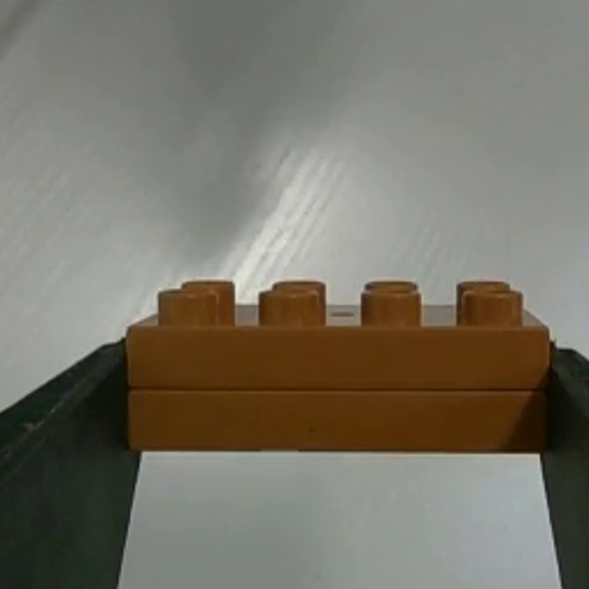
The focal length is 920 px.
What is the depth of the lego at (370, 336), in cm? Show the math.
Physical size ≈ 6.3 cm
Opposite edges: (126, 336), (548, 336)
Size in the image = 548 - 126 = 422 px
Depth = focal length * physical size / size in the image = 920 * 6.3 / 422 = 13.7 cm
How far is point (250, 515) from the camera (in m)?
0.293
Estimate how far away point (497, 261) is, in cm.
34.1
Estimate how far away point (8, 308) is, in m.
0.290
